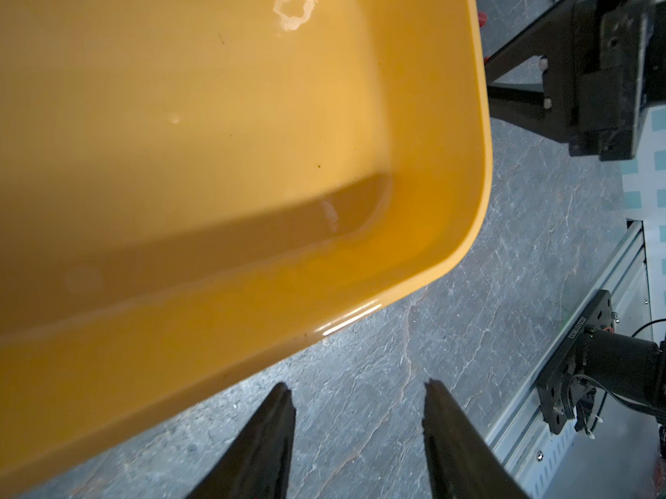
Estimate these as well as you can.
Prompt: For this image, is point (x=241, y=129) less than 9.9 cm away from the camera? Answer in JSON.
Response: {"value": false}

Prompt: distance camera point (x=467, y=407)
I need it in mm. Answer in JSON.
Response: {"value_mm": 227}

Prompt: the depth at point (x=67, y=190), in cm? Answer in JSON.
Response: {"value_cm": 10.5}

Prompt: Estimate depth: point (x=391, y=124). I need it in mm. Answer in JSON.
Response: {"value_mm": 167}

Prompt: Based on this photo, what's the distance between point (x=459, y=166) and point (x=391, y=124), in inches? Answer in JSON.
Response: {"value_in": 2.1}

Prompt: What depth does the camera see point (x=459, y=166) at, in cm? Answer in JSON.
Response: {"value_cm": 13.5}

